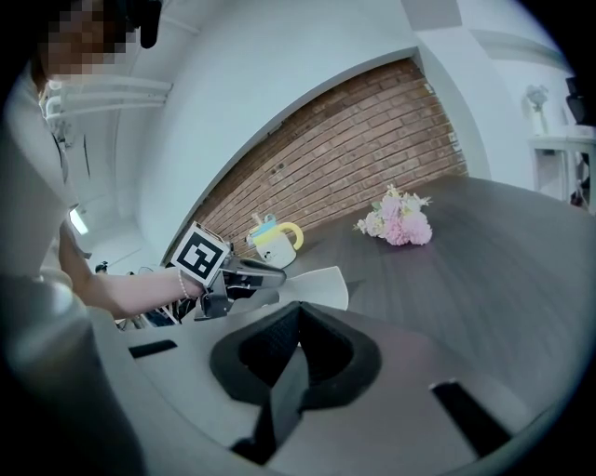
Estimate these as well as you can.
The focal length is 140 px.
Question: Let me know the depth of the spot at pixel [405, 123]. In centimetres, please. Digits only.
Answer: 51.9

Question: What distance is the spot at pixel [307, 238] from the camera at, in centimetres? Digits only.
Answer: 66.9

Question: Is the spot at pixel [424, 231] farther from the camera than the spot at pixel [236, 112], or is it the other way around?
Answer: spot at pixel [236, 112]

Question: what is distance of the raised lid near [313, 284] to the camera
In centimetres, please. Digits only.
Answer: 24.3

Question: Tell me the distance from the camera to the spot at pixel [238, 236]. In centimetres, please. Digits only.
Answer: 129.4

